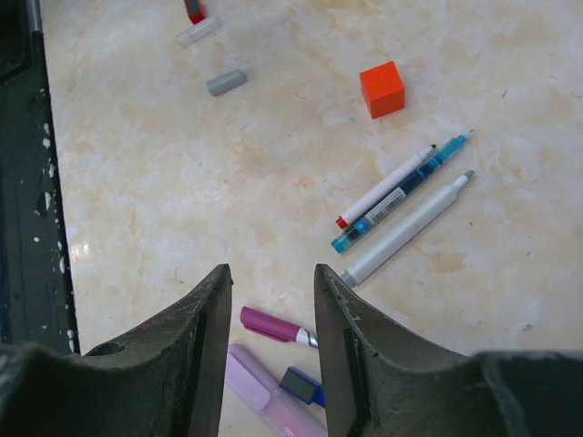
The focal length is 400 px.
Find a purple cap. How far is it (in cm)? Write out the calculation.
Position in the image: (260, 323)
Opposite edges: (241, 316), (296, 336)
Size in the image = sqrt((296 - 241)^2 + (336 - 316)^2) = 59 px
Physical size: about 4.1 cm
Distance = focal length * physical size / size in the image = 400 * 4.1 / 59 = 27.8 cm
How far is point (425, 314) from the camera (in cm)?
24.7
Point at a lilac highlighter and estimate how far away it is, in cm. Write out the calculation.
Position in the image: (276, 407)
Opposite edges: (255, 412), (280, 388)
Size in the image = sqrt((280 - 255)^2 + (412 - 388)^2) = 35 px
Physical size: about 2.1 cm
Distance = focal length * physical size / size in the image = 400 * 2.1 / 35 = 24.0 cm
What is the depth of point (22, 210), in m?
0.354
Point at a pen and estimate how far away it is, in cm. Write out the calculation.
Position in the image: (413, 181)
Opposite edges: (335, 249), (472, 131)
Size in the image = sqrt((472 - 335)^2 + (249 - 131)^2) = 181 px
Physical size: about 12.5 cm
Distance = focal length * physical size / size in the image = 400 * 12.5 / 181 = 27.6 cm
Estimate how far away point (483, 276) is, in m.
0.244
